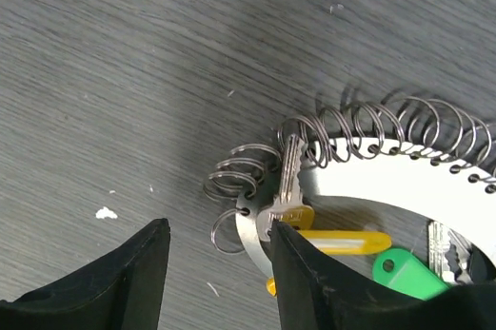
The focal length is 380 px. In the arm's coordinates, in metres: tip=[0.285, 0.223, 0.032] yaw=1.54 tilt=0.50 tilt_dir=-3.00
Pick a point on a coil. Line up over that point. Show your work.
Coil: at (433, 123)
Going straight down, the gripper lands at: (223, 207)
Error right in the image: about 0.082 m
Error up in the image: about 0.040 m
Image right, in the arm's axes = (cos(yaw), sin(yaw)) = (cos(1.54), sin(1.54)) = (0.031, 1.000)
Image up, in the arm's axes = (-sin(yaw), cos(yaw)) = (-1.000, 0.031)
Move = error right * image right + error up * image up = 0.082 * (0.031, 1.000) + 0.040 * (-1.000, 0.031) = (-0.037, 0.083) m
Goal = tip + move = (0.285, 0.223) + (-0.037, 0.083) = (0.248, 0.306) m
Distance to move = sqrt((-0.037)^2 + 0.083^2) = 0.091 m
Already lined up (within 0.02 m)? 0.091 >= 0.02, so no
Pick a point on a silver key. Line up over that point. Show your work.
Silver key: at (287, 208)
Going straight down, the gripper lands at: (223, 207)
Error right in the image: about 0.028 m
Error up in the image: about 0.004 m
Image right, in the arm's axes = (cos(yaw), sin(yaw)) = (cos(1.54), sin(1.54)) = (0.031, 1.000)
Image up, in the arm's axes = (-sin(yaw), cos(yaw)) = (-1.000, 0.031)
Move = error right * image right + error up * image up = 0.028 * (0.031, 1.000) + 0.004 * (-1.000, 0.031) = (-0.003, 0.028) m
Goal = tip + move = (0.285, 0.223) + (-0.003, 0.028) = (0.282, 0.251) m
Distance to move = sqrt((-0.003)^2 + 0.028^2) = 0.028 m
Already lined up (within 0.02 m)? 0.028 >= 0.02, so no
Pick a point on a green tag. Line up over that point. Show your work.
Green tag: at (399, 270)
Going straight down, the gripper lands at: (223, 207)
Error right in the image: about 0.079 m
Error up in the image: about -0.027 m
Image right, in the arm's axes = (cos(yaw), sin(yaw)) = (cos(1.54), sin(1.54)) = (0.031, 1.000)
Image up, in the arm's axes = (-sin(yaw), cos(yaw)) = (-1.000, 0.031)
Move = error right * image right + error up * image up = 0.079 * (0.031, 1.000) + (-0.027) * (-1.000, 0.031) = (0.029, 0.078) m
Goal = tip + move = (0.285, 0.223) + (0.029, 0.078) = (0.314, 0.301) m
Distance to move = sqrt(0.029^2 + 0.078^2) = 0.083 m
Already lined up (within 0.02 m)? 0.083 >= 0.02, so no
